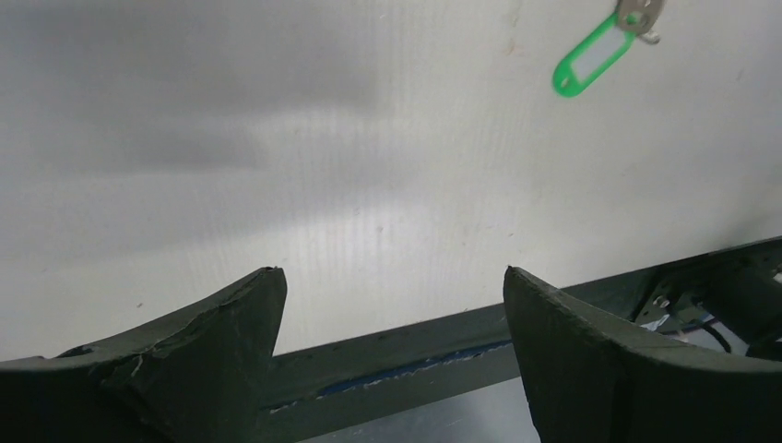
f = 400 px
From the hand's current position, the green tag is to the right.
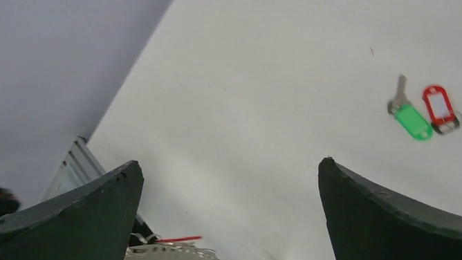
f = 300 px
From the hand's current position, the green tag is to the right.
